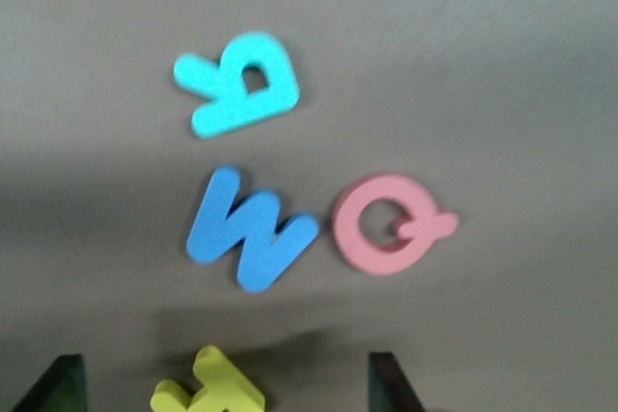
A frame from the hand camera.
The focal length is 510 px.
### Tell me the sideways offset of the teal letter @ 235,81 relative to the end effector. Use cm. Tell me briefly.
It comes to 0.3 centimetres right.

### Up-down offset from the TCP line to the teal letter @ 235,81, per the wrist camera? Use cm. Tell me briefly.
9.0 centimetres up relative to the gripper axis.

